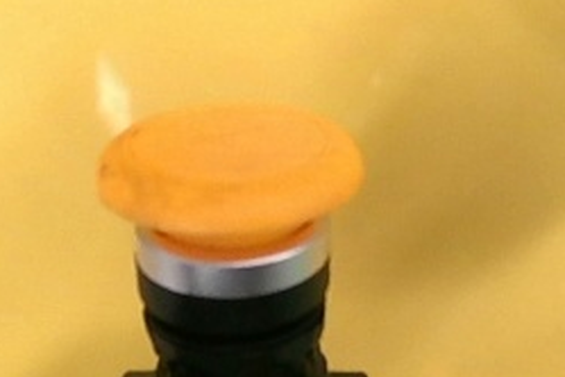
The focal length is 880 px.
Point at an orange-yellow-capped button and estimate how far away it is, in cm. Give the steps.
Location: (228, 178)
Endpoints: (100, 179), (361, 179)
Apparent size = 361 − 100 = 261 px
Physical size ≈ 3.7 cm
Distance = focal length × physical size / apparent size = 880 × 3.7 / 261 = 12.5 cm
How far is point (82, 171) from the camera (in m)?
0.202
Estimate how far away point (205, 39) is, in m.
0.193
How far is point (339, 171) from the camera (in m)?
0.125
